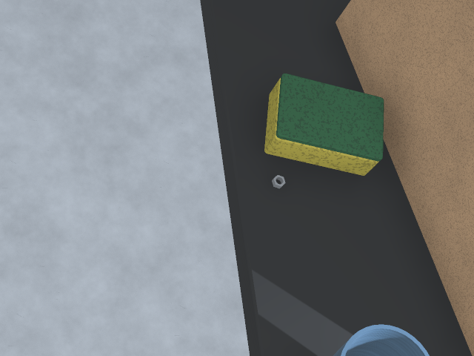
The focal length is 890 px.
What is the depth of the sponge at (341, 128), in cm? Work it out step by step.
Actual size ~ 10.2 cm
Opposite edges: (268, 111), (383, 138)
Size in pixels = sqrt((383 - 268)**2 + (138 - 111)**2) = 118 px
Depth = focal length * actual size / size in pixels = 890 * 10.2 / 118 = 76.9 cm
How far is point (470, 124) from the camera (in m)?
0.701
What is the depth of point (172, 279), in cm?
158.8
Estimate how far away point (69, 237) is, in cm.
156.2
